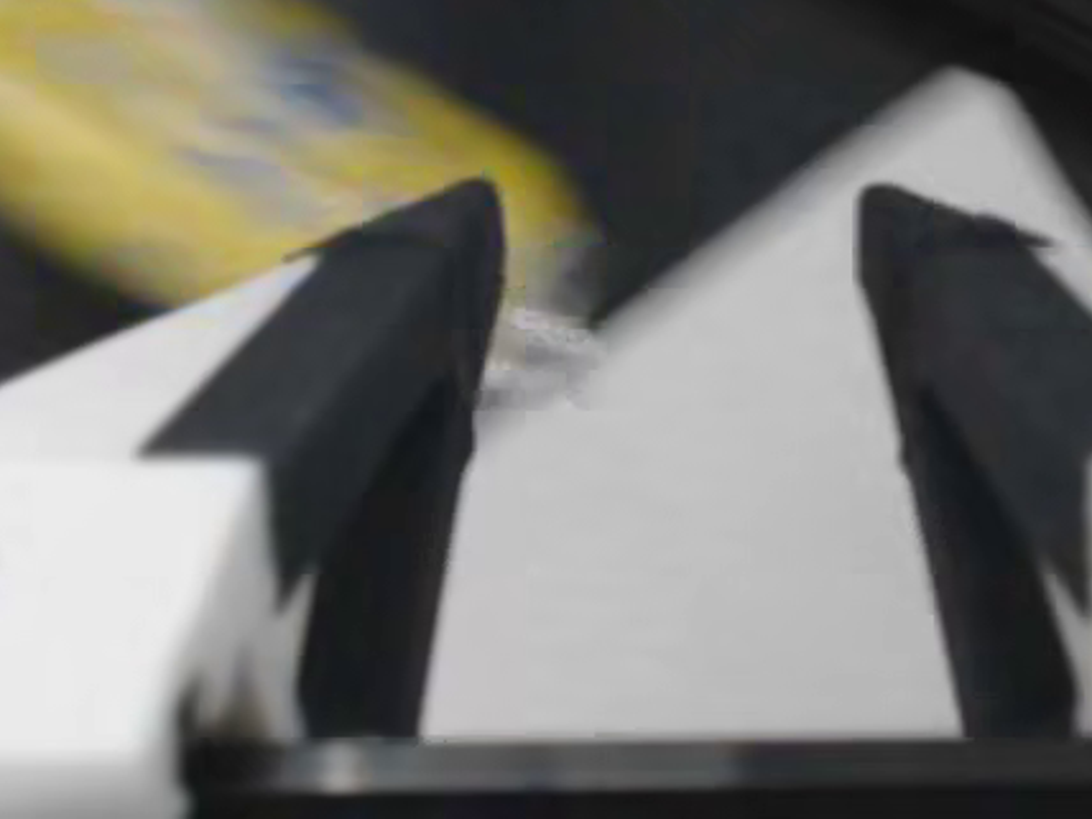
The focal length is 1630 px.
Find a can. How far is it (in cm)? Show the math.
Location: (182, 141)
Edges: (129, 292), (308, 1)
Span in the image = √((308 - 129)² + (292 - 1)²) = 342 px
Physical span ≈ 6.8 cm
Depth = focal length × physical span / span in the image = 1630 × 6.8 / 342 = 32.4 cm
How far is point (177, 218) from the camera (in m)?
0.30
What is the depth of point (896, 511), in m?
0.34
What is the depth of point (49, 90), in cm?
30.2
